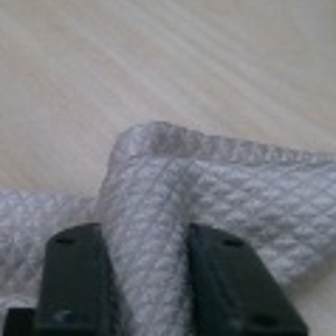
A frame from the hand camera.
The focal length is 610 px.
**Question:** Less than 7 cm between the lens and the spot at pixel x=125, y=212?
**Answer:** No.

**Question:** What's farther from the viewpoint: the spot at pixel x=255, y=179 or the spot at pixel x=283, y=52? Reply in plain English.
**Answer:** The spot at pixel x=283, y=52 is further away.

**Question:** Looking at this photo, what's the depth of the spot at pixel x=4, y=193? No need to be exact. Reply in plain English.
**Answer:** 11 cm.

